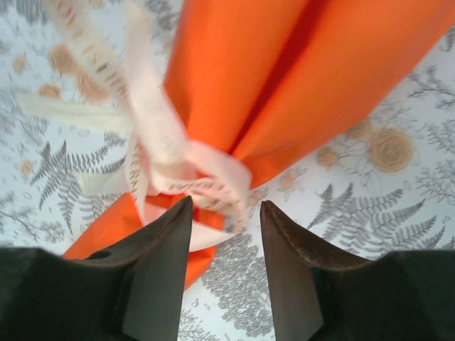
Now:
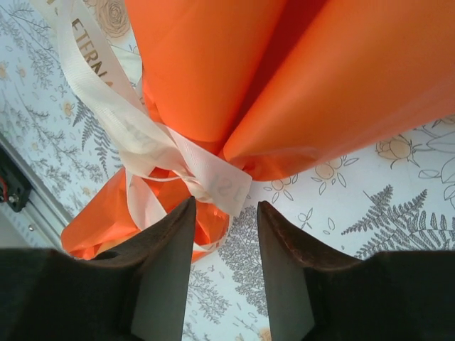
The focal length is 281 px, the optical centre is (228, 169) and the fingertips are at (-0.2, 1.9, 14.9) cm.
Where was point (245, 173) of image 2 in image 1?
[249, 174]
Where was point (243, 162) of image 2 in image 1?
[249, 164]
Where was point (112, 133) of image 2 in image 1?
[150, 142]
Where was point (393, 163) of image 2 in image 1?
[328, 168]
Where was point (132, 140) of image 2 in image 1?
[164, 150]
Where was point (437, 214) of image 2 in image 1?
[361, 197]
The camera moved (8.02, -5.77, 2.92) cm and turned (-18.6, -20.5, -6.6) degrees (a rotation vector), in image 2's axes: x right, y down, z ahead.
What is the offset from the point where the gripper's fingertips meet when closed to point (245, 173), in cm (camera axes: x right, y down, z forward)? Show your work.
Same point in image 1: (249, 174)
Lens distortion: small
Corrected for the turn = (249, 174) rotated by (18.6, 20.5, 6.6) degrees = (367, 84)
Disparity in x = 367 − 245 = 122 px
Pixels from centre = 367 − 228 = 139 px
Depth = (focal length × move right − pixels from centre × move ahead) / disparity = (281 × 8.02 − 139 × 2.92) / 122 = (2253.62 − 405.88) / 122 = 1847.74 / 122 = 15.1 cm
Right of the camera = (x − centre x) × depth / focal length = (245 − 228) × 15.1 / 281 = 0.9 cm
Down from the camera = (y − centre y) × depth / focal length = (173 − 169) × 15.1 / 281 = 0.2 cm
From the fingertips = (right, down, depth) − fingertips = (0.9, 0.2, 15.1) − (-0.2, 1.9, 14.9) = (1.1, -1.7, 0.2) cm
Between the fingers? maybe
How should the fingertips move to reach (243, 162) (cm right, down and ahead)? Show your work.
Same point in image 1: (249, 164)
Lens distortion: small
Corrected for the turn = (249, 164) rotated by (18.6, 20.5, 6.6) degrees = (370, 72)
Disparity in x = 370 − 243 = 127 px
Pixels from centre = 370 − 228 = 142 px
Depth = (focal length × move right − pixels from centre × move ahead) / disparity = (281 × 8.02 − 142 × 2.92) / 127 = (2253.62 − 414.64) / 127 = 1838.98 / 127 = 14.5 cm
Right of the camera = (x − centre x) × depth / focal length = (243 − 228) × 14.5 / 281 = 0.8 cm
Down from the camera = (y − centre y) × depth / focal length = (162 − 169) × 14.5 / 281 = -0.4 cm
From the fingertips = (right, down, depth) − fingertips = (0.8, -0.4, 14.5) − (-0.2, 1.9, 14.9) = (1.0, -2.3, -0.4) cm
Between the fingers? maybe
